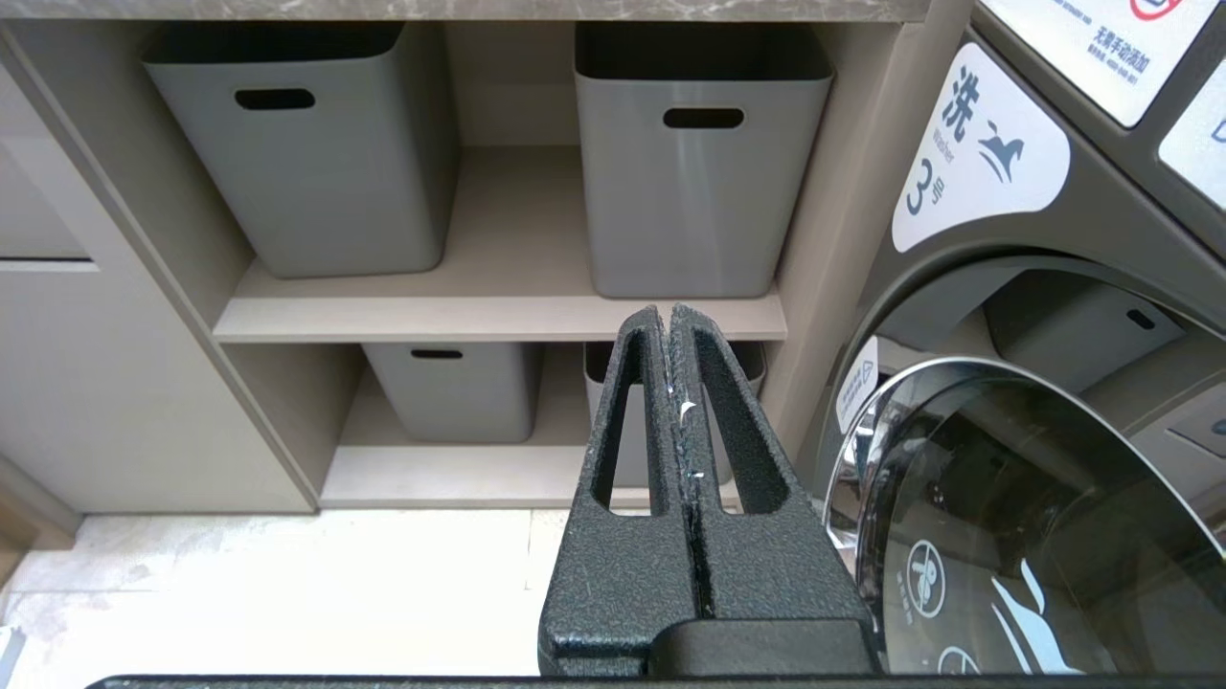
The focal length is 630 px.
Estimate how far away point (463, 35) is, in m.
0.942
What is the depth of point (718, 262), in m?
0.769
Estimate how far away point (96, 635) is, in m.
0.957
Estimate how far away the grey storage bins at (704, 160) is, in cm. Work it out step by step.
True size ≈ 23.7 cm
Opposite edges: (582, 160), (807, 160)
Size in pixels = 807 − 582 = 225 px
Depth = focal length × true size ÷ size in pixels = 630 × 23.7 ÷ 225 = 66.4 cm
